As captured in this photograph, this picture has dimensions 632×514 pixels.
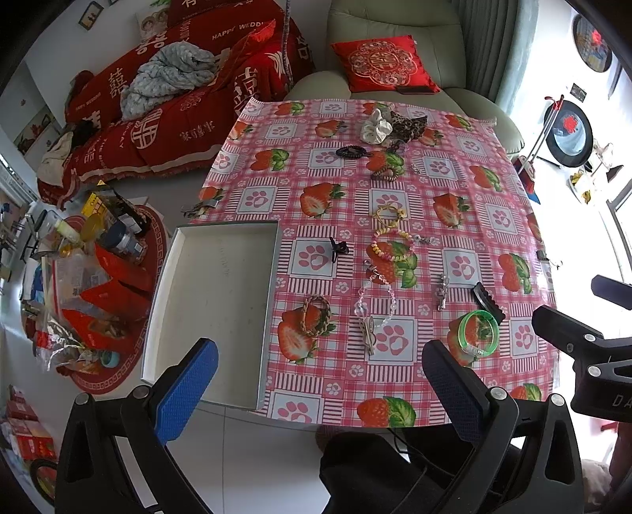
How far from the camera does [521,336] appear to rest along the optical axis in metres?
0.300

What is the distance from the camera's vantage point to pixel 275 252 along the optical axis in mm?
364

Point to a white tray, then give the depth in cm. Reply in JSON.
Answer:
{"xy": [213, 312], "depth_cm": 36.0}

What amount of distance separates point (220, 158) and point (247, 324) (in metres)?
0.408

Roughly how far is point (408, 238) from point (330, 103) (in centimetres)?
50.1

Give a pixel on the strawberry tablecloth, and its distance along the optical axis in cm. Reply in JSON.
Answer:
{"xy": [493, 222], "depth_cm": 39.3}

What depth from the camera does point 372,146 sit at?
0.499 meters

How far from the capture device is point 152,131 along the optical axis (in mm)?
975

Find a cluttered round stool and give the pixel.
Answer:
[91,292]

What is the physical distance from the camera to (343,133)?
52.8 centimetres

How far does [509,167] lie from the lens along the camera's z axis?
0.457 meters

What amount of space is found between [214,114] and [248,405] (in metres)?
1.222

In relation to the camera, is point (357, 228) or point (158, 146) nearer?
point (357, 228)

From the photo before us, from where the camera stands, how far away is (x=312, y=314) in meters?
0.354

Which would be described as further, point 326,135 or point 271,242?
point 326,135

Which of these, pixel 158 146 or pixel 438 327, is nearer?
pixel 438 327

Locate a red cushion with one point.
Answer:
(384, 63)

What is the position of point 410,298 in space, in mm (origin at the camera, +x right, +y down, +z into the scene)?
(139, 43, 351)

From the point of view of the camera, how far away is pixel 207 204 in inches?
18.25

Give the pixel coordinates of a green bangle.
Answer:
(477, 332)

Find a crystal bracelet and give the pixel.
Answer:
[375,300]

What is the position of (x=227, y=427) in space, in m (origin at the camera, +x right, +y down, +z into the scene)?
(-0.354, 0.613, 0.758)

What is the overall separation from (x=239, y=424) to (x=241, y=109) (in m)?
1.329
